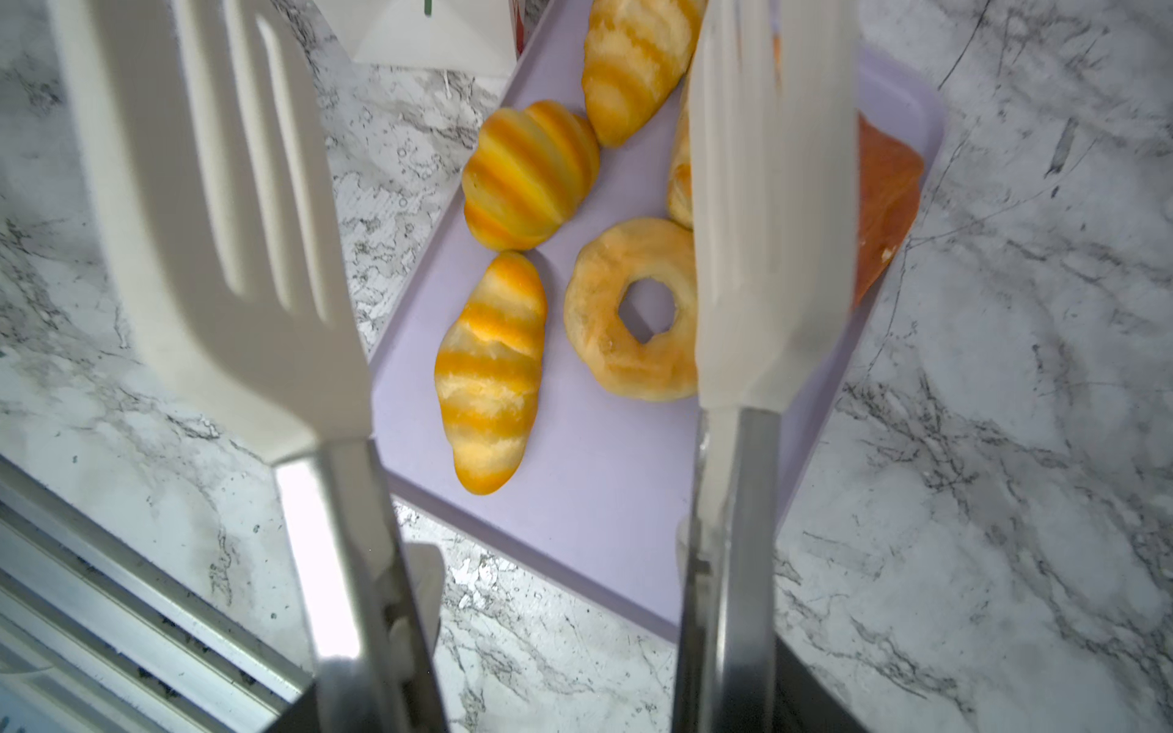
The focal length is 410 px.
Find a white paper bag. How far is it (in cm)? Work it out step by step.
Location: (470, 36)
Endpoints: (338, 37), (523, 37)
Size in the image = 523 - 338 = 185 px
Actual size: about 11.3 cm
Depth = focal length * actual size / size in the image = 410 * 11.3 / 185 = 25.0 cm
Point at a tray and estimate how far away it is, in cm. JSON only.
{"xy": [588, 510], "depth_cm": 25.9}
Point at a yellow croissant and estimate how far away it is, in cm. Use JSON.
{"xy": [641, 36], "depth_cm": 23.2}
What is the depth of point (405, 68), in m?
0.27
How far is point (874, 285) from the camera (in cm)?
26.9
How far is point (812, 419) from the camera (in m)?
0.26
